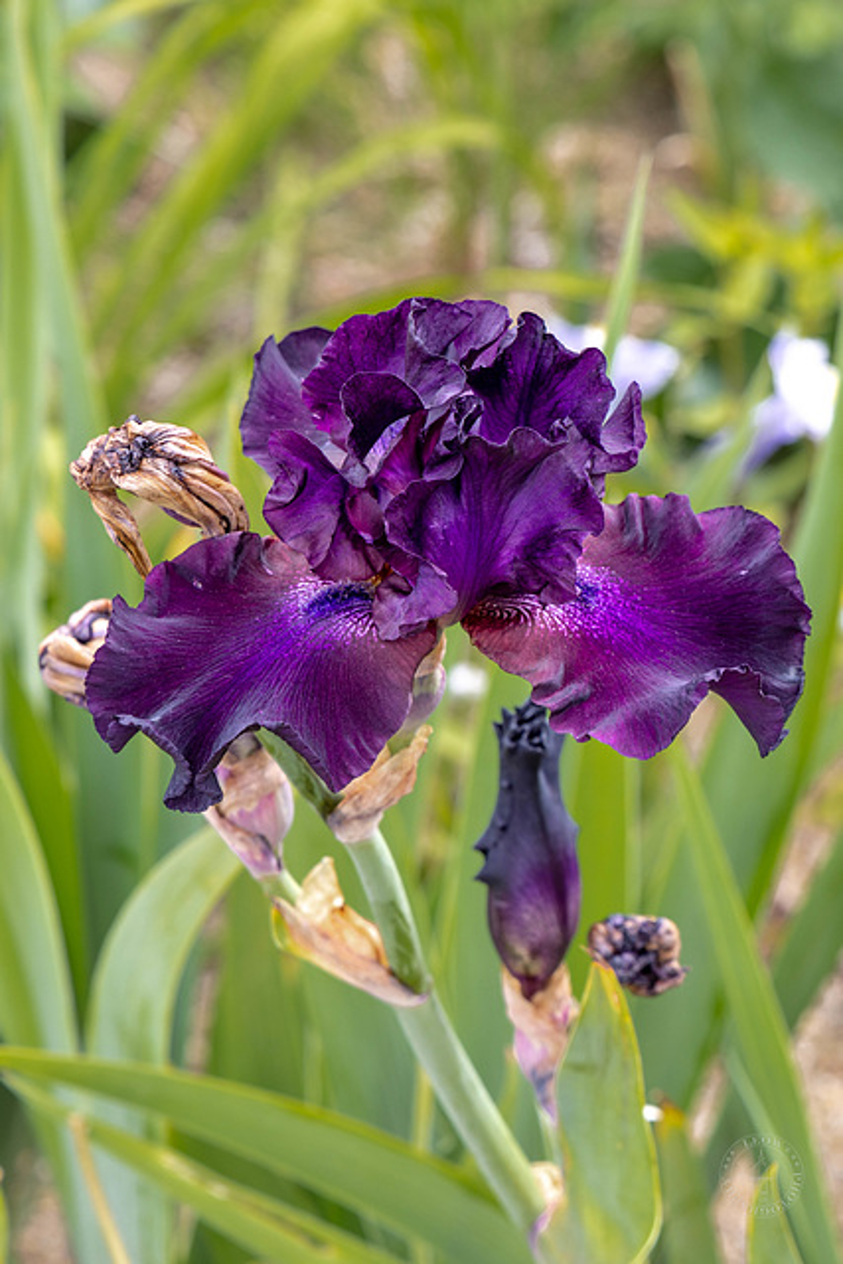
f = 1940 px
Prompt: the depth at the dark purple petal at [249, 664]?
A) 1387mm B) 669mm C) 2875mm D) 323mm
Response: D

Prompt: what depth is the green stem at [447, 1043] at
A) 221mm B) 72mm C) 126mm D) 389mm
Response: D

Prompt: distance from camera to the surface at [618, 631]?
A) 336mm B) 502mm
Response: A

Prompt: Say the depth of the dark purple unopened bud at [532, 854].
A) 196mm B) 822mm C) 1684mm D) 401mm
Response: D

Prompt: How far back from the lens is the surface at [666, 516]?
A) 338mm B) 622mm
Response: A

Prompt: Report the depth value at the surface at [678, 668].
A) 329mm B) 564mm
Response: A

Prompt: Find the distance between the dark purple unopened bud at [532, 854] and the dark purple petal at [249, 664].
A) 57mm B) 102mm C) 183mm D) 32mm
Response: B

